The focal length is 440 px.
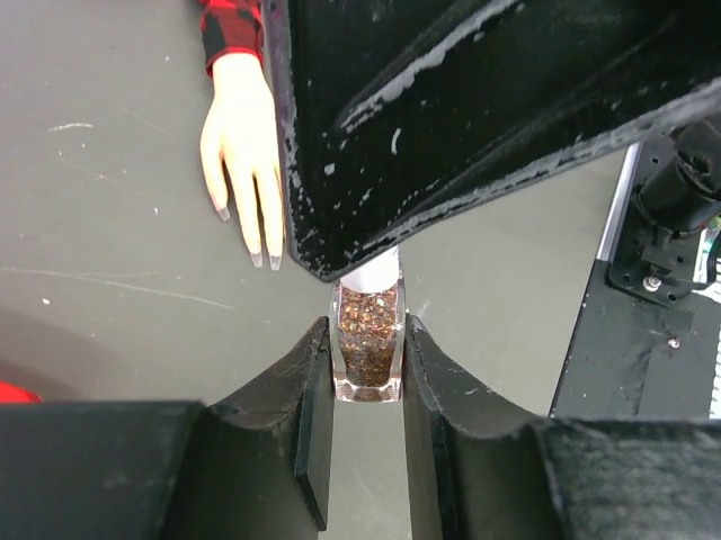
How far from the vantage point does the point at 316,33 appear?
5.9 centimetres

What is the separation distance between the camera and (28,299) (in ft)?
1.16

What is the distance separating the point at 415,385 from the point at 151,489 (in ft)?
0.21

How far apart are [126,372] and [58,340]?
0.06 meters

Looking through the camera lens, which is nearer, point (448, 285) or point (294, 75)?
point (294, 75)

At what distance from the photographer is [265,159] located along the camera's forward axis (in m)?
0.39

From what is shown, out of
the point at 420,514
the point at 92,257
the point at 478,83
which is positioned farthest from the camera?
the point at 92,257

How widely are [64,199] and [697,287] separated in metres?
0.56

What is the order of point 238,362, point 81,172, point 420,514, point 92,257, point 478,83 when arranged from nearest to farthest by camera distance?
1. point 478,83
2. point 420,514
3. point 238,362
4. point 92,257
5. point 81,172

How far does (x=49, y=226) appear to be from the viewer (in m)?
0.38

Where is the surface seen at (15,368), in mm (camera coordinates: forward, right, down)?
(333, -269, 75)

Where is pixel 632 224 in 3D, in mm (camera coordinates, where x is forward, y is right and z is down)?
(402, 245, -43)

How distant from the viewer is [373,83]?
63 millimetres

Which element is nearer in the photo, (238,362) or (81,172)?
(238,362)

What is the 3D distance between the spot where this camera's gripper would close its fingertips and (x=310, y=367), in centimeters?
5.1

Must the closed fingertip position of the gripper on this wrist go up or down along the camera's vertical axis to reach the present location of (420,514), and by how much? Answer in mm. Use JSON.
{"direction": "down", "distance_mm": 27}

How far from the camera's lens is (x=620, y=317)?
1.223 ft

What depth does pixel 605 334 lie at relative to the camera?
1.203ft

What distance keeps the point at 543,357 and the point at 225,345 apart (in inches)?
10.12

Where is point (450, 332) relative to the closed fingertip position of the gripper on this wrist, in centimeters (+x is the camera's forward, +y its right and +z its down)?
(21.4, 6.8, 3.2)

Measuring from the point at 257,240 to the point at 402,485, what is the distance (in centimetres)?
22.5

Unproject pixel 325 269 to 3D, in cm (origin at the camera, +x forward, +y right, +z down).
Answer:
(8.8, -0.8, 0.0)

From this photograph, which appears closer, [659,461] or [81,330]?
[659,461]

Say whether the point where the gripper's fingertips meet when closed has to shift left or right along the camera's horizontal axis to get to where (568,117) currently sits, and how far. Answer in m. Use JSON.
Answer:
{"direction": "right", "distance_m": 0.027}

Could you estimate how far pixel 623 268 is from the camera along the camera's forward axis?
0.39 m

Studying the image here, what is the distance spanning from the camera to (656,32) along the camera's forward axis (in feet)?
0.18

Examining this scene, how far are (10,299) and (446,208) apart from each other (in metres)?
0.41
